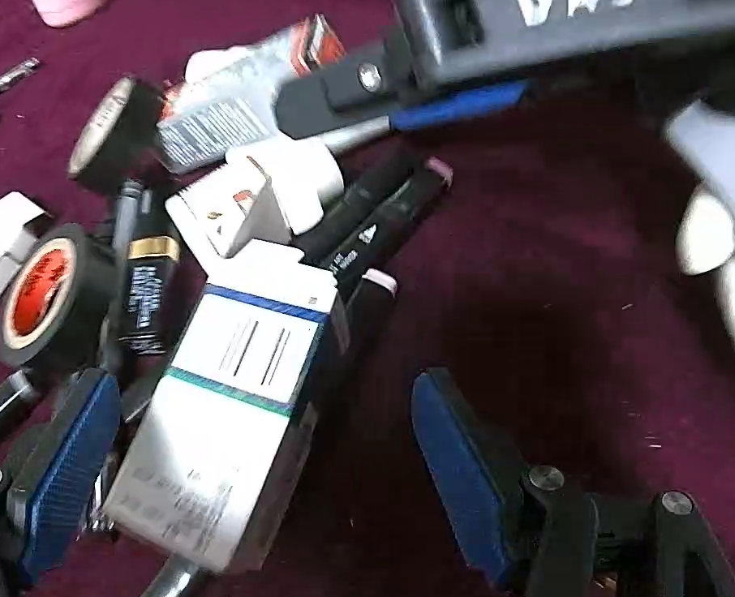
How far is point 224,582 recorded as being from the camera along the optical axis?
0.461ft

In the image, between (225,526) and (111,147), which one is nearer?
(225,526)

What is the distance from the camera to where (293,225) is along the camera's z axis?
17.2cm

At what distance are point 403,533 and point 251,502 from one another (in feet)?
0.205

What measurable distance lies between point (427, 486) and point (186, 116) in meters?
0.165

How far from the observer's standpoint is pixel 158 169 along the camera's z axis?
190mm

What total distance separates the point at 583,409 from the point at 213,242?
140mm

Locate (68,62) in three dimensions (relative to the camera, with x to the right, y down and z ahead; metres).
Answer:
(-0.206, -0.167, 0.275)

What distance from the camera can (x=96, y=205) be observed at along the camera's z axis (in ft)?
0.697

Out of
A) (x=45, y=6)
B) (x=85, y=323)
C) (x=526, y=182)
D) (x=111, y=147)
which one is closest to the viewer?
(x=85, y=323)

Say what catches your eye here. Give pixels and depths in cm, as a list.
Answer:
- red-cored tape roll (53, 302): 15.2 cm
- maroon tablecloth (543, 285): 18.7 cm

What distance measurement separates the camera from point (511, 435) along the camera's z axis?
6.38 inches

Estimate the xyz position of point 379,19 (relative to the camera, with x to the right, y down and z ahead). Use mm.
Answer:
(14, -168, 269)

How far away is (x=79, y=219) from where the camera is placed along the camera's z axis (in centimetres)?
21.0

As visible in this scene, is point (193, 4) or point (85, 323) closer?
point (85, 323)

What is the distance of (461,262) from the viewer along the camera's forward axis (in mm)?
193

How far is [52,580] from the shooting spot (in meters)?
0.135

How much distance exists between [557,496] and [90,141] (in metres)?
0.209
